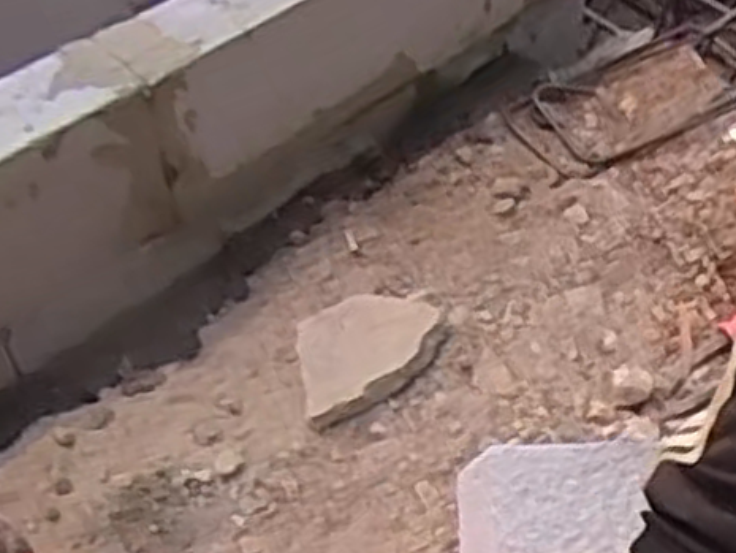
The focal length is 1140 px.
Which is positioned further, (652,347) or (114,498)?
(652,347)

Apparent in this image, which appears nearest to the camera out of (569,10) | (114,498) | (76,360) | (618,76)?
(114,498)

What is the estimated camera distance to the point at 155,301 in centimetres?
135.4

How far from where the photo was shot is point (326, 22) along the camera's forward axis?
52.07 inches

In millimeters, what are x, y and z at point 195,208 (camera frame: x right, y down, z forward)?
(-192, -75, 1319)

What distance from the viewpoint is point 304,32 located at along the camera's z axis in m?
1.304

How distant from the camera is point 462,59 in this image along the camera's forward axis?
1.524 m

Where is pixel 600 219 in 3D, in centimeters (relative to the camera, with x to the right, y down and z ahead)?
(27.7, -6.7, 134.6)

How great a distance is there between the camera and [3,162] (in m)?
1.115

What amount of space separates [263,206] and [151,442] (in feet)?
1.237

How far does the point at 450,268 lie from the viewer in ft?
4.222

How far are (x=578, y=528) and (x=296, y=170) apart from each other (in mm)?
664

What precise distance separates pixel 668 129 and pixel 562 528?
0.733 m

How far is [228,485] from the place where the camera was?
108.2 cm

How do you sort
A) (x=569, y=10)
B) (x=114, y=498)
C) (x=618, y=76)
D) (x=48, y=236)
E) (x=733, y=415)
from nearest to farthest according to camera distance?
(x=733, y=415) → (x=114, y=498) → (x=48, y=236) → (x=618, y=76) → (x=569, y=10)

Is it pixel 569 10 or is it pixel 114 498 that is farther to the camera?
pixel 569 10

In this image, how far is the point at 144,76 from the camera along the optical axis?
1187 mm

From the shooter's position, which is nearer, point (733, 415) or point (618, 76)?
point (733, 415)

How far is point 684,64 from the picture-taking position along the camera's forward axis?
60.54 inches

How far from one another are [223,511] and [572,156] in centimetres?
63.9

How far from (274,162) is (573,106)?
0.397 metres

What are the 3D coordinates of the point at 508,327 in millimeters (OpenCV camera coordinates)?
(153, 55, 1230)

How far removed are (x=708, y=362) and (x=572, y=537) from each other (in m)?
0.393
